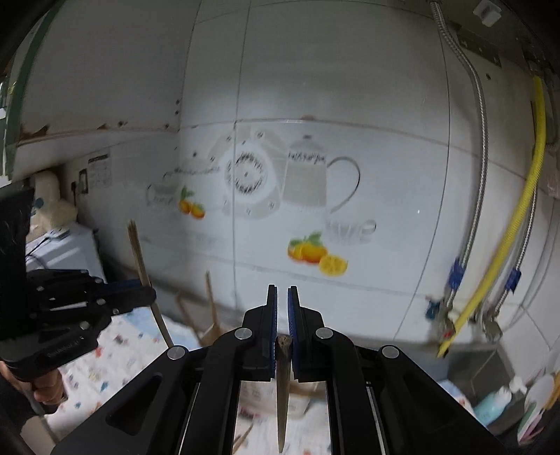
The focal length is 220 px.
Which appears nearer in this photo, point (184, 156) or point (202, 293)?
point (184, 156)

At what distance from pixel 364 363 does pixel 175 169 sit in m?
0.42

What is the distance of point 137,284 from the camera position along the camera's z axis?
0.14 meters

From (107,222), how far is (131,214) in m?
0.17

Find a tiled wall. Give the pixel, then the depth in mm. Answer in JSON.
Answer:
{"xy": [315, 88], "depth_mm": 254}

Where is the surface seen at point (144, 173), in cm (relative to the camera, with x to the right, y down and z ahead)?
(-30.2, -14.3, 39.6)

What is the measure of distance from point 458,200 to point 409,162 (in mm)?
102

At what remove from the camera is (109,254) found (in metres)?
0.56

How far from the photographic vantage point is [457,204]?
24.1 cm

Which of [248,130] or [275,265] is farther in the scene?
[275,265]

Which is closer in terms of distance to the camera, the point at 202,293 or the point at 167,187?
the point at 167,187

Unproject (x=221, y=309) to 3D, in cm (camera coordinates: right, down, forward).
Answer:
(-12.4, 15.1, 42.7)

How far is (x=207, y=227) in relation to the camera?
0.39 metres

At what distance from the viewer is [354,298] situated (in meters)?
0.35

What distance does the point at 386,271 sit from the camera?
1.028ft

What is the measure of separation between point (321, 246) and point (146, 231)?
0.41 metres

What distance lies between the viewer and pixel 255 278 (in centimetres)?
39.4

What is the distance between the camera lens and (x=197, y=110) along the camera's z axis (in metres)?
0.31
